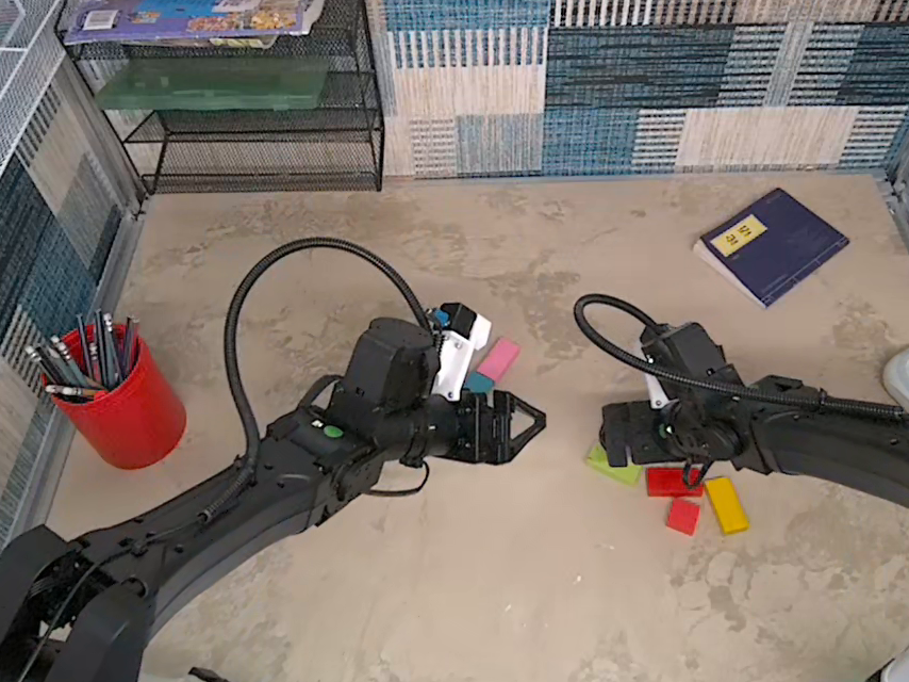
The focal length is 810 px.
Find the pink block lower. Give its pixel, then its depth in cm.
(501, 354), 103.4 cm
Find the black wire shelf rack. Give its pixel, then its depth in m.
(212, 74), 1.039 m
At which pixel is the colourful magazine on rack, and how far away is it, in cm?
(250, 6), 84.0 cm
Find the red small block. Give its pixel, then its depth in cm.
(683, 516), 90.5 cm
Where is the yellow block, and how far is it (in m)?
(730, 510), 0.902 m
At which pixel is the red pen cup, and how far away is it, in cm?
(99, 376), 90.3 cm
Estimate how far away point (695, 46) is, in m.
1.105
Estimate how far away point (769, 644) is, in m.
0.823
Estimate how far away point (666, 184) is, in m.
1.236
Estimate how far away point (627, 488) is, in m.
0.919
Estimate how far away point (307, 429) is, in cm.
64.1
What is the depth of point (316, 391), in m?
0.688
